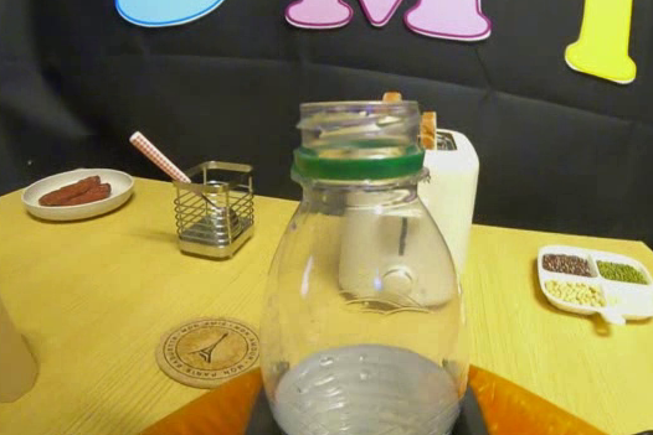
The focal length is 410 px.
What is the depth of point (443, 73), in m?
0.645
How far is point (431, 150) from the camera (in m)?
0.378
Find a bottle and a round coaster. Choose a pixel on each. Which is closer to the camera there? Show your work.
Bottle: pixel (361, 325), depth ≈ 9.1 cm
Round coaster: pixel (206, 350), depth ≈ 29.0 cm
Comparison: 9.1 < 29.0
Closer: bottle
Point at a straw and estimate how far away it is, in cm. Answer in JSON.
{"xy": [140, 143], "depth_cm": 38.3}
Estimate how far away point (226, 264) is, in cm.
43.5
